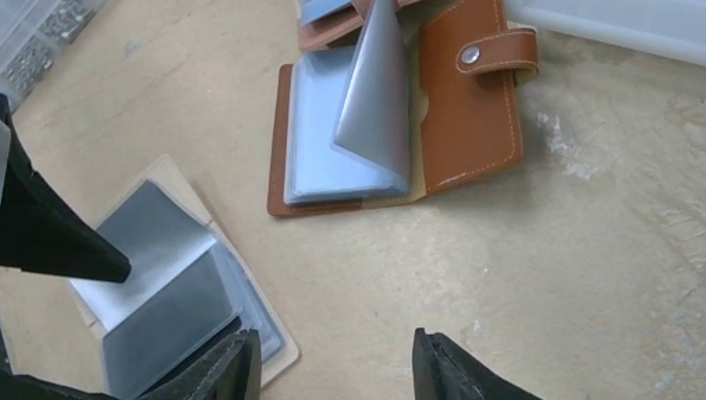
In this image, the depth of the holder @ (177, 289) is roughly 0.345 metres.
The picture puts the surface at (284, 163) at a depth of 0.363 metres.
From the look of it, the surface at (139, 165) is 0.420 metres from the camera.
From the look of it, the surface at (632, 151) is 0.302 metres from the camera.
The surface at (656, 198) sits 0.290 metres from the camera.
From the lens, the surface at (564, 254) is about 0.295 metres away.
